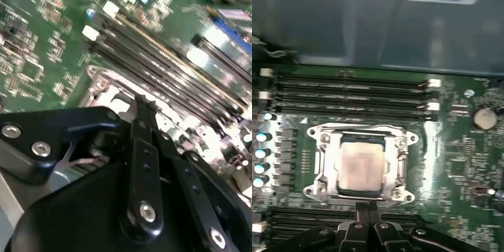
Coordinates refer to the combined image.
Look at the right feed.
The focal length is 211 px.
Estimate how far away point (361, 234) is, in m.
0.099
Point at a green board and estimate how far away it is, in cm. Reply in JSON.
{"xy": [462, 158], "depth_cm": 19.8}
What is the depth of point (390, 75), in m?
0.196
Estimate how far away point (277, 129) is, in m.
0.196
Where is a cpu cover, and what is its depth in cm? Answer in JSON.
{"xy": [402, 158], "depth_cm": 19.1}
